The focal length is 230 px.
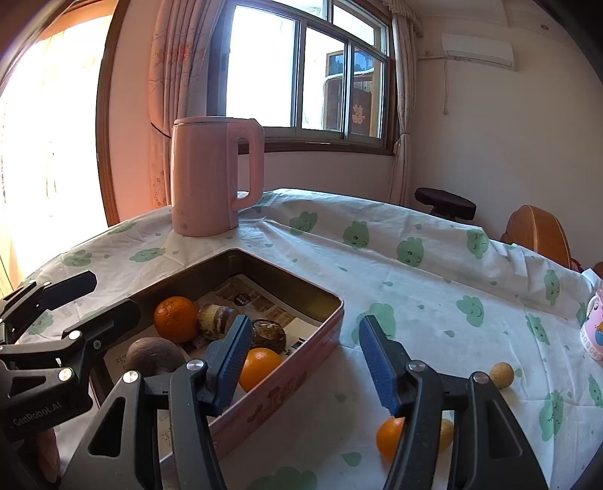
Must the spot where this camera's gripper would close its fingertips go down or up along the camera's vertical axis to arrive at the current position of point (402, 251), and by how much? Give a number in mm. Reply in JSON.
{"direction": "up", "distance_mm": 50}

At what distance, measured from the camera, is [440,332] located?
8.13 inches

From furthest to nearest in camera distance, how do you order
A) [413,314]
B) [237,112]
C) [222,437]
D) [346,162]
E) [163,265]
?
[346,162], [237,112], [163,265], [413,314], [222,437]

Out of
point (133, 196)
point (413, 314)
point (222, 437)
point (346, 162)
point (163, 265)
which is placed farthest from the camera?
point (346, 162)

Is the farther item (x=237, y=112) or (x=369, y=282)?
(x=237, y=112)

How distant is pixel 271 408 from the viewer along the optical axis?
13.1 cm

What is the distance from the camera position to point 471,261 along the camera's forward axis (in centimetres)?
29.0

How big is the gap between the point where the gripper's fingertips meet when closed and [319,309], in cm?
8.2

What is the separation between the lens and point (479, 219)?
180.1 centimetres

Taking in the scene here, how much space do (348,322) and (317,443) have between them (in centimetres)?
12.5

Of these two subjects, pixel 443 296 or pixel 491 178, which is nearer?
pixel 443 296

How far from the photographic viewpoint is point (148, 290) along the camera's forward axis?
0.181 meters

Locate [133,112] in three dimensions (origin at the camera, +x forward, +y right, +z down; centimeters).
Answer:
(62.1, -71.8, -61.8)

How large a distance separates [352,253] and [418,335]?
0.169 meters

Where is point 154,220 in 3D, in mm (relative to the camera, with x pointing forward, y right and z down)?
(402, -310, -81)

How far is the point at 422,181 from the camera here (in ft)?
7.004

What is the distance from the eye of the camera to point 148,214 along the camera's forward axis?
420mm

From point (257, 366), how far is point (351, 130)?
6.344 feet

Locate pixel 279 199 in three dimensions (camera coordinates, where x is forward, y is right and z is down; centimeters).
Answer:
(43.8, -4.8, -11.8)

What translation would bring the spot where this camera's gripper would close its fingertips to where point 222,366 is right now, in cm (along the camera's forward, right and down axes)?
(-5.3, -3.2, 0.4)

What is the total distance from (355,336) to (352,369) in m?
0.038

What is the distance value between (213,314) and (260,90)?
1.380m

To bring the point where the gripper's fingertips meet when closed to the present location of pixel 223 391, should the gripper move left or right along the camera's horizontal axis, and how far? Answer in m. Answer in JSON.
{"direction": "left", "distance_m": 0.030}

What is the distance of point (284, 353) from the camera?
184mm

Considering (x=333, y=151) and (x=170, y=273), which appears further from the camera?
(x=333, y=151)

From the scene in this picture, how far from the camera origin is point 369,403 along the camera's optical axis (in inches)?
5.72

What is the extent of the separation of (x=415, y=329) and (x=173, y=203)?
1.431 feet
